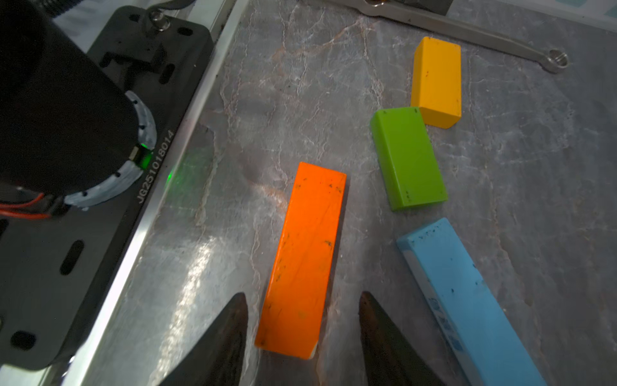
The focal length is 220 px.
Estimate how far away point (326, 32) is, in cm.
17.5
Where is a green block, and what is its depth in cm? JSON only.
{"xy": [407, 156], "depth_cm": 13.2}
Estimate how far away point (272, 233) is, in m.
0.128
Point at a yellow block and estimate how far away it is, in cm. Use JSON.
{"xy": [437, 77], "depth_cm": 15.1}
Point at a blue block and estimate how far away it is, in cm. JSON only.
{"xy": [467, 301], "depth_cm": 11.2}
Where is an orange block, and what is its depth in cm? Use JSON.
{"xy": [310, 254], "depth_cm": 11.3}
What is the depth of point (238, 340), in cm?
8.7
